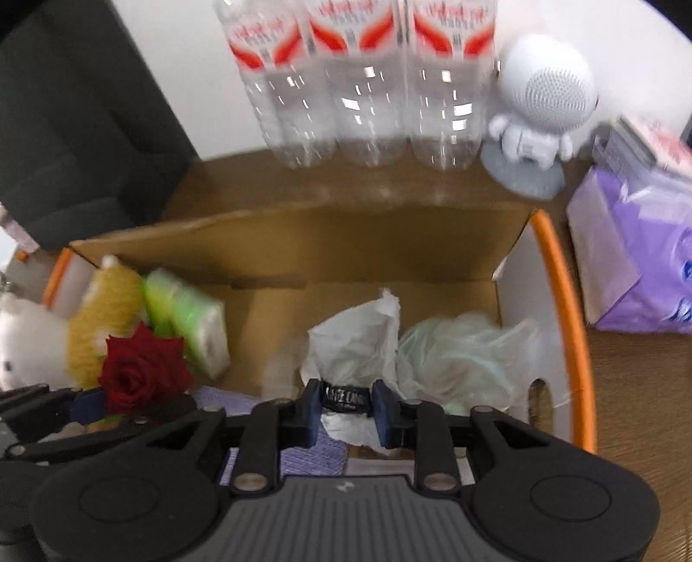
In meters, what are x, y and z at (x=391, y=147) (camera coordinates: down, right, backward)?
(-0.141, 0.039, -0.249)

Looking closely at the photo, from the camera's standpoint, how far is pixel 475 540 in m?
0.039

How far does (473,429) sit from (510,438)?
0.011m

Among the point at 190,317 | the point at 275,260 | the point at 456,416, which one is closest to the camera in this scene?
the point at 456,416

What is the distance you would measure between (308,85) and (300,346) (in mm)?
185

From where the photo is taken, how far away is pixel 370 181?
25.0 cm

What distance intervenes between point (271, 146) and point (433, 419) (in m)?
0.267

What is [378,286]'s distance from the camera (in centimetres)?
19.9

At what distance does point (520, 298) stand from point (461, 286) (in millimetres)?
44

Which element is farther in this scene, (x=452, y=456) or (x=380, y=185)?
(x=380, y=185)

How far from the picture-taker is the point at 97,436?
0.298 feet

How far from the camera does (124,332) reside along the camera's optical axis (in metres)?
0.170

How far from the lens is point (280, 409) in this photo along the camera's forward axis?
0.093m

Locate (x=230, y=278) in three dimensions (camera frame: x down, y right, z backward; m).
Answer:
(-0.023, -0.080, -0.211)

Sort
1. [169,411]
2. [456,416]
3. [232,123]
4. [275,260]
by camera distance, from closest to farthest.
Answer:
1. [456,416]
2. [169,411]
3. [275,260]
4. [232,123]

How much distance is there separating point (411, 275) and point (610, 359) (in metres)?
0.148

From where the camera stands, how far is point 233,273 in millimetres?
206

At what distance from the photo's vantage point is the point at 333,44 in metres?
0.154

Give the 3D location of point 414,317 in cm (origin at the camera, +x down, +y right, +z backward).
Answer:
(0.3, 4.0, -18.8)

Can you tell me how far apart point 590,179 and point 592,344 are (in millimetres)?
110

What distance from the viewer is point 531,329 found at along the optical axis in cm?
13.3

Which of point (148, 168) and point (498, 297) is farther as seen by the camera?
point (148, 168)

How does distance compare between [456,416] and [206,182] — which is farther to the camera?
[206,182]
